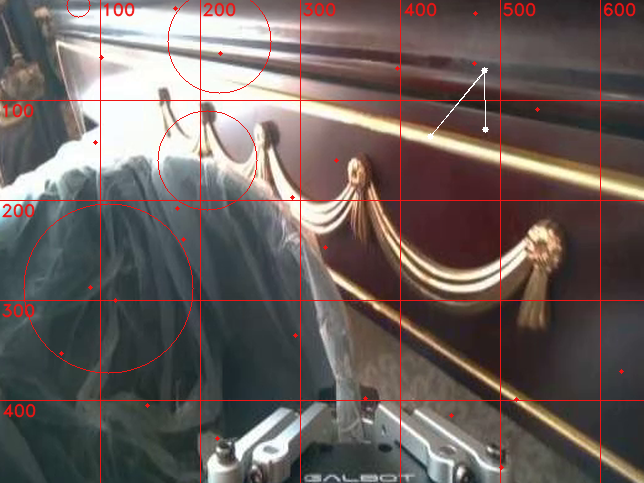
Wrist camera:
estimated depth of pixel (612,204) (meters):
0.15
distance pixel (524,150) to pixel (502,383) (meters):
0.10
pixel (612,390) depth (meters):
0.17
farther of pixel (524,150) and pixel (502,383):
pixel (502,383)
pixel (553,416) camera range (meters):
0.20
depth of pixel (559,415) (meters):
0.19
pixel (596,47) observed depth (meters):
0.15
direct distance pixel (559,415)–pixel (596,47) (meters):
0.13
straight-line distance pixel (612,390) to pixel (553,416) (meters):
0.03
